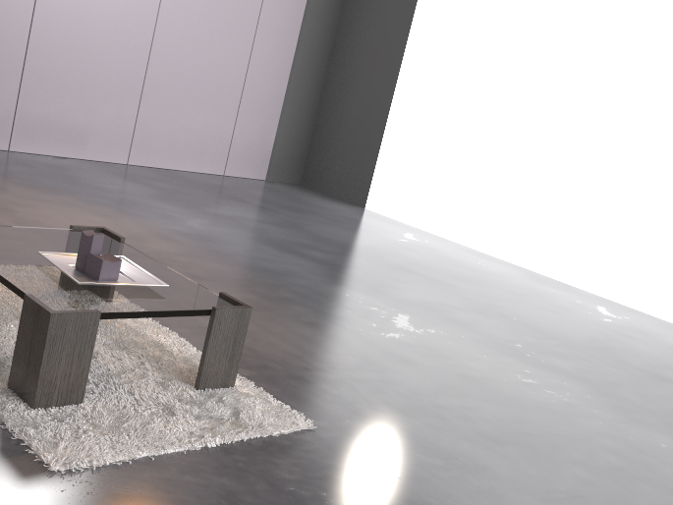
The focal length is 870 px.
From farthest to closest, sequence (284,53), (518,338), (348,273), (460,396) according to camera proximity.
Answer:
1. (284,53)
2. (348,273)
3. (518,338)
4. (460,396)

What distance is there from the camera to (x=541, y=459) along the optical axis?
2886 mm

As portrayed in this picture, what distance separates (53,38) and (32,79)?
1.06 ft

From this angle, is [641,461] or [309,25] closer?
[641,461]

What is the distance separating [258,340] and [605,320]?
2862 mm

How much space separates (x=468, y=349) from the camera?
3.99m

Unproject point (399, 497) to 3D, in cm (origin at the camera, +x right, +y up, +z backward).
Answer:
(17, -66, -235)

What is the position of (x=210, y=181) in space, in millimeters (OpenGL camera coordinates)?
(-1036, 587, -7128)

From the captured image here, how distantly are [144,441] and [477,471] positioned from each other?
1021 millimetres

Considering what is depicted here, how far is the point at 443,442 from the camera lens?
9.23ft

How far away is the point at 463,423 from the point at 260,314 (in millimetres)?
1072

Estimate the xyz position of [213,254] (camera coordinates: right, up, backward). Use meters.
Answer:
(-0.65, -0.01, -4.58)

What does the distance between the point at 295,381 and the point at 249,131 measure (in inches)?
194

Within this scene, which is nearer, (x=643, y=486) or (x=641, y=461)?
(x=643, y=486)

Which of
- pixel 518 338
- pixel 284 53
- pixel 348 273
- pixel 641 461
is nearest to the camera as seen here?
pixel 641 461

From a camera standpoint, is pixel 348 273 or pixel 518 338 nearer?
pixel 518 338

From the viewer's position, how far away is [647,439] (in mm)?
3360

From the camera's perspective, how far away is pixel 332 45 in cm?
810

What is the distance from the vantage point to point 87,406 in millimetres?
2389

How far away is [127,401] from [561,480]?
1355 mm

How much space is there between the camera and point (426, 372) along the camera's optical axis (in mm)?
3492

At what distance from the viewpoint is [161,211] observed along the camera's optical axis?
5.37 metres

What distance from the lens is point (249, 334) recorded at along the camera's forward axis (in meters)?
3.41
